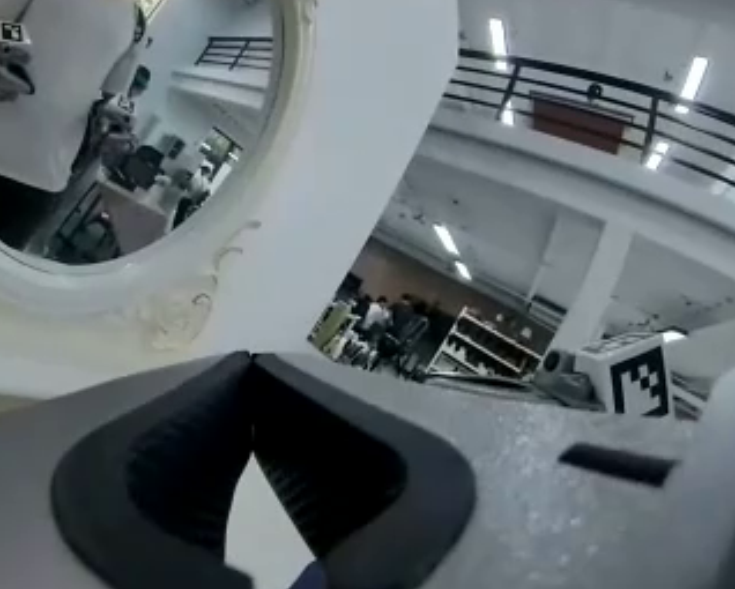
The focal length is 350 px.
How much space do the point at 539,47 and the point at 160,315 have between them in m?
4.39

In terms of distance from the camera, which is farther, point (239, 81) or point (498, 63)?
point (498, 63)

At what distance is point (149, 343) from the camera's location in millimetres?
526

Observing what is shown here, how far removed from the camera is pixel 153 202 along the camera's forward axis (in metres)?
0.44

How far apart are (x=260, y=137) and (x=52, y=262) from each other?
0.38 meters

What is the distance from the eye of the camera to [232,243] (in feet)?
1.83

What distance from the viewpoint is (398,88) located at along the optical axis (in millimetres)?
815

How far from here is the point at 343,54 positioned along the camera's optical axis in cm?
54.6

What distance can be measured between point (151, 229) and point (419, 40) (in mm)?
826

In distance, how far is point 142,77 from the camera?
325mm

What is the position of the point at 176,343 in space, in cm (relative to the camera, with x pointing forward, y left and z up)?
(57.1, 32.6, -10.2)

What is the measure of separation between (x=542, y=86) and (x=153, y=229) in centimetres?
347.7

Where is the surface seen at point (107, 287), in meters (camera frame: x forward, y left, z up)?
(0.410, 0.359, -0.011)

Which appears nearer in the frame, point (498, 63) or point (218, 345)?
point (218, 345)

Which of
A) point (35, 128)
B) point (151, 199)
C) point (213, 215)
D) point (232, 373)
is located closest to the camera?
point (232, 373)

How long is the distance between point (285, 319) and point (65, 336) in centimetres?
56.3

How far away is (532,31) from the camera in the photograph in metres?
3.18

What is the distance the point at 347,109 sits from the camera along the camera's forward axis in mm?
655

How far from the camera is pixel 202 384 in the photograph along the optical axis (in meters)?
0.09

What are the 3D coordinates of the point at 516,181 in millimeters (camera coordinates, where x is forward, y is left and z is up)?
(2686, -1183, 802)

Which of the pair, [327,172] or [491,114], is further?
[491,114]

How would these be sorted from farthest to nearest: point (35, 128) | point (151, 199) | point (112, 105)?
point (151, 199) → point (112, 105) → point (35, 128)

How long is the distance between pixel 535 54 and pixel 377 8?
383.9 centimetres
